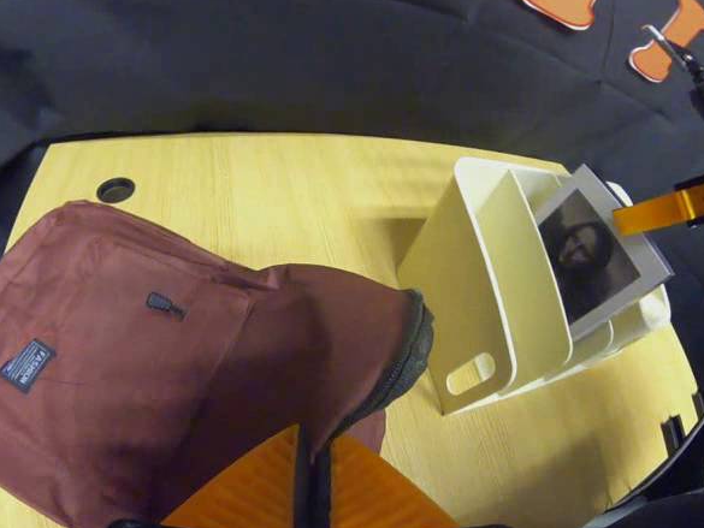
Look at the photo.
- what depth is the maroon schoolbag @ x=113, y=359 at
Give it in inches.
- 10.7 in
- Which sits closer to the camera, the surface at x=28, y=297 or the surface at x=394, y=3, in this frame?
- The surface at x=28, y=297
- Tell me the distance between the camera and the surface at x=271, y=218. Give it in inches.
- 20.0 in
